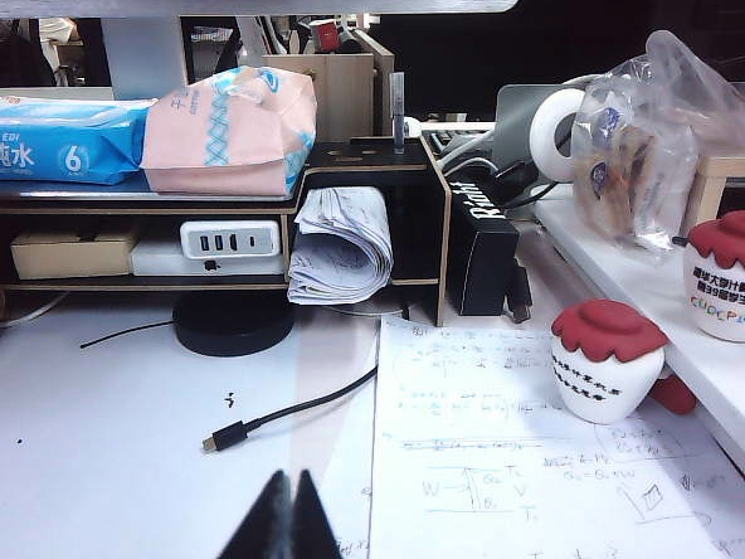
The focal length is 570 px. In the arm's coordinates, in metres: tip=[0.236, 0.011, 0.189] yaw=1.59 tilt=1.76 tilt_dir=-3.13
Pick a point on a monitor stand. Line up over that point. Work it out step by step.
Monitor stand: pixel (232, 325)
Going straight down, the gripper lands: below the image
Offset right in the image ≈ -0.091 m
Offset up in the image ≈ 0.325 m
Image right, in the arm's axes = (cos(yaw), sin(yaw)) = (cos(1.59), sin(1.59)) = (-0.019, 1.000)
Image up, in the arm's axes = (-sin(yaw), cos(yaw)) = (-1.000, -0.019)
Move = offset right × image right + offset up × image up = -0.091 × (-0.019, 1.000) + 0.325 × (-1.000, -0.019) = (-0.323, -0.097) m
New position = tip + move = (0.236, 0.011) + (-0.323, -0.097) = (-0.087, -0.086) m
Length of the move = √((-0.323)² + (-0.097)²) = 0.337 m
Lined up already (within 0.02 m)? 0.337 ≥ 0.02, so no
